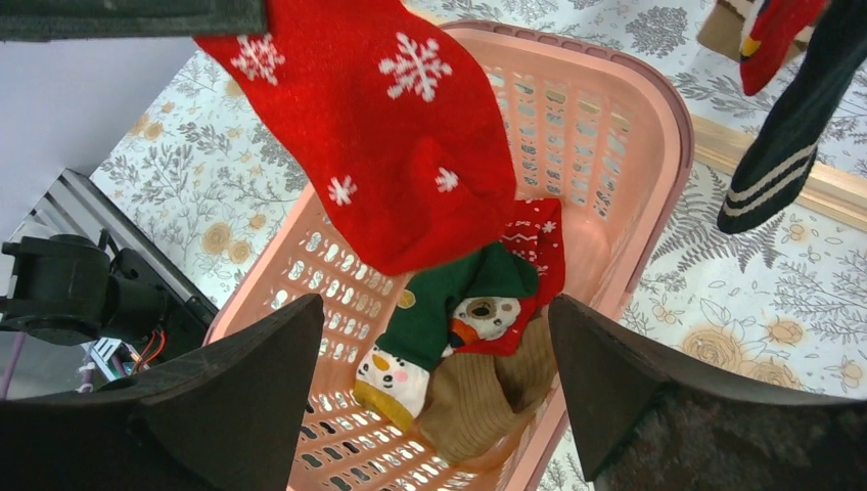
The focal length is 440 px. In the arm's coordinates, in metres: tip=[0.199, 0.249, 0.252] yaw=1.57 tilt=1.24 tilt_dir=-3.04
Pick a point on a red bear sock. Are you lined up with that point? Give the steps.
Red bear sock: pixel (531, 239)
Going straight down, the gripper lands at: (516, 365)
Gap right in the picture: about 0.020 m
Gap up in the picture: about 0.094 m
Picture right, in the arm's axes = (cos(yaw), sin(yaw)) = (cos(1.57), sin(1.57)) = (0.001, 1.000)
Picture up, in the arm's axes = (-sin(yaw), cos(yaw)) = (-1.000, 0.001)
Move = gap right * picture right + gap up * picture up = 0.020 * (0.001, 1.000) + 0.094 * (-1.000, 0.001) = (-0.094, 0.020) m
Target = tip + move = (0.199, 0.249) + (-0.094, 0.020) = (0.105, 0.269) m
Distance to move = sqrt((-0.094)^2 + 0.020^2) = 0.096 m
Lined up (within 0.02 m)? 0.096 >= 0.02, so no
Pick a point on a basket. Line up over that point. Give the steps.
Basket: pixel (594, 109)
Going straight down, the gripper lands at: (516, 365)
Gap right in the picture: about 0.071 m
Gap up in the picture: about 0.140 m
Picture right, in the arm's axes = (cos(yaw), sin(yaw)) = (cos(1.57), sin(1.57)) = (0.001, 1.000)
Picture up, in the arm's axes = (-sin(yaw), cos(yaw)) = (-1.000, 0.001)
Move = gap right * picture right + gap up * picture up = 0.071 * (0.001, 1.000) + 0.140 * (-1.000, 0.001) = (-0.140, 0.071) m
Target = tip + move = (0.199, 0.249) + (-0.140, 0.071) = (0.059, 0.320) m
Distance to move = sqrt((-0.140)^2 + 0.071^2) = 0.157 m
Already lined up (within 0.02 m)? 0.157 >= 0.02, so no
